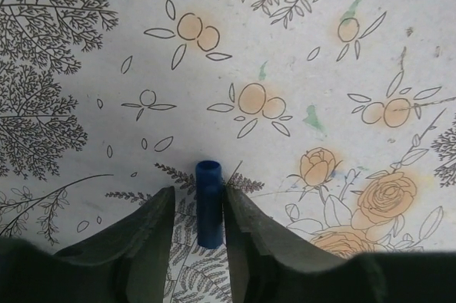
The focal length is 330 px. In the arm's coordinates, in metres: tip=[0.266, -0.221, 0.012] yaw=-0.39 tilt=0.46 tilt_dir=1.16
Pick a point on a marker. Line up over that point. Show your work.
Marker: pixel (208, 168)
Going straight down, the gripper lands at: (196, 196)
Offset right in the picture ~ 0.005 m
Offset up in the picture ~ 0.015 m
Picture right, in the arm's axes = (cos(yaw), sin(yaw)) = (cos(-0.39), sin(-0.39)) = (0.925, -0.380)
Picture up, in the arm's axes = (-sin(yaw), cos(yaw)) = (0.380, 0.925)
Move = offset right * picture right + offset up * picture up = 0.005 * (0.925, -0.380) + 0.015 * (0.380, 0.925) = (0.010, 0.012) m
New position = tip + move = (0.266, -0.221) + (0.010, 0.012) = (0.276, -0.209) m
Length of the move = sqrt(0.010**2 + 0.012**2) = 0.016 m
Lined up already (within 0.02 m)? 0.016 < 0.02, so yes
